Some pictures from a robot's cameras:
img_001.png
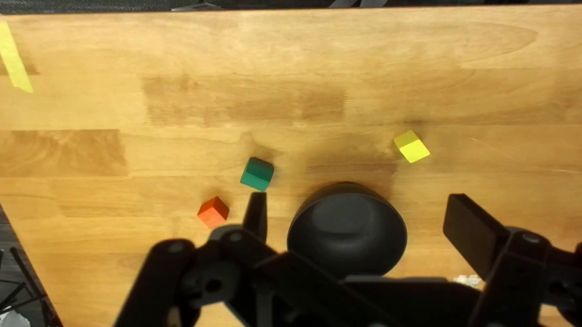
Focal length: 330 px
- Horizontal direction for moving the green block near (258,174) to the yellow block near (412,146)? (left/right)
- Right
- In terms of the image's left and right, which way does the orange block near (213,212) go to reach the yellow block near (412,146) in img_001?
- Right
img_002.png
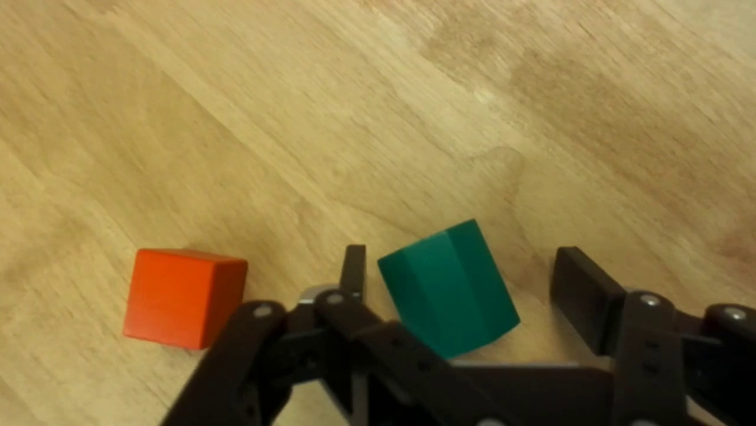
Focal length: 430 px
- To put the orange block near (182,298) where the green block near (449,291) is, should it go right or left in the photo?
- Right
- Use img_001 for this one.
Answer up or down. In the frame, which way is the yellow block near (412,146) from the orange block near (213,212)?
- Up
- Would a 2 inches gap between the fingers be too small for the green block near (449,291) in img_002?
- No
